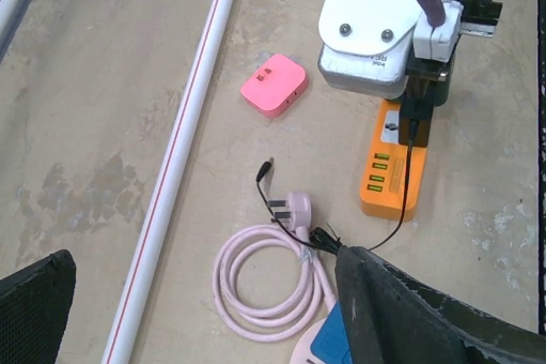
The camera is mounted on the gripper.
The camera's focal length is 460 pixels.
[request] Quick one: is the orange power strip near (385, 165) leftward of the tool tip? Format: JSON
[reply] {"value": false}
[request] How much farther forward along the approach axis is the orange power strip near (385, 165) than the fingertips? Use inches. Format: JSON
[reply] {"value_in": 8.0}
